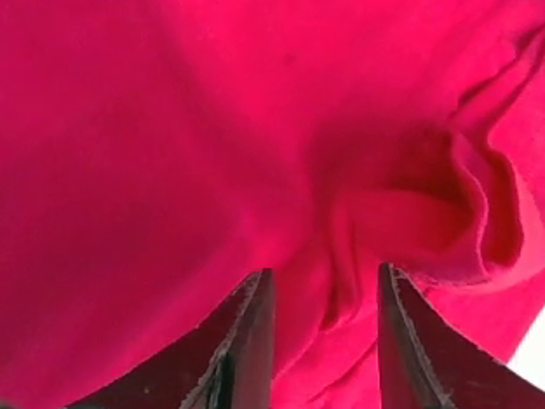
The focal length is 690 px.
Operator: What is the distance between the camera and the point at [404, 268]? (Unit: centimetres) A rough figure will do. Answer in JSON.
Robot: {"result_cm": 18}
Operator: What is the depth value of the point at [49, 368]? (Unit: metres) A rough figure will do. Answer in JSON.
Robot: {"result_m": 0.14}
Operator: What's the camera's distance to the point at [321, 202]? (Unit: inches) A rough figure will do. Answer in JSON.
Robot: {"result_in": 7}
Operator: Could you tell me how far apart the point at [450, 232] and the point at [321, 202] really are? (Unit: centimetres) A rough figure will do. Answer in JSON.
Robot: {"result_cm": 4}
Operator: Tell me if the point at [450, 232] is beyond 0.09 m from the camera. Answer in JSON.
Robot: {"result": true}
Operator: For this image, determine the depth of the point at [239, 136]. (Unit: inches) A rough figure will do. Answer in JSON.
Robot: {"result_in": 6}
